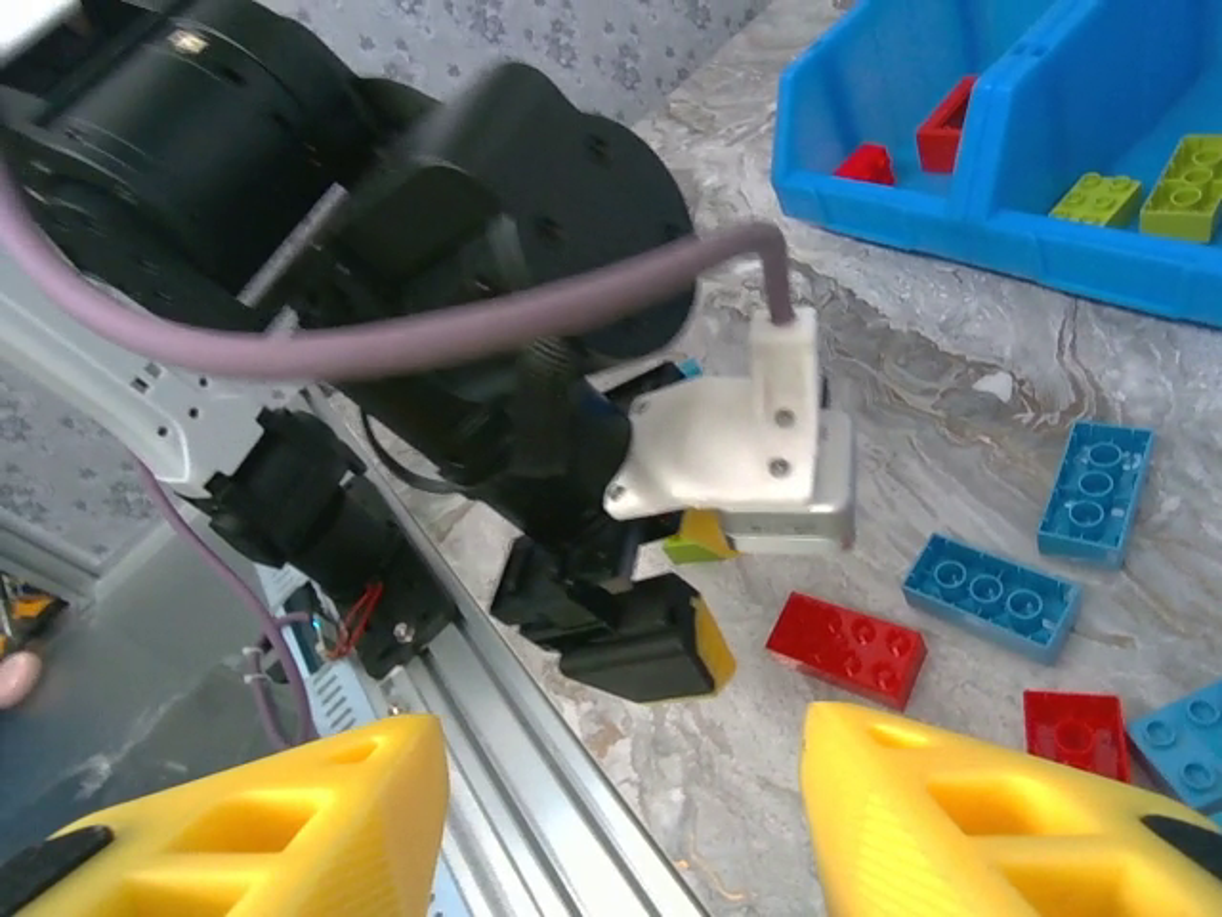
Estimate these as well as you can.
[request] Picture this frame reflected across its horizontal center line. On which side of the red lego seen at x=871, y=658, right or left, does the small lime green brick seen at x=1100, y=199 land?
[A] left [B] right
[reply] [B]
[request] To close the gap between the red lego seen at x=871, y=658 and the long green lego seen at x=1180, y=209 by moving only the long green lego seen at x=1180, y=209, which way should the arm slide it in the image, left or right?
[A] left [B] right
[reply] [A]
[request] Hit the long green lego seen at x=1180, y=209 sideways toward the nearest side edge of the frame. Which way is that, left or right?
[A] left [B] right
[reply] [B]
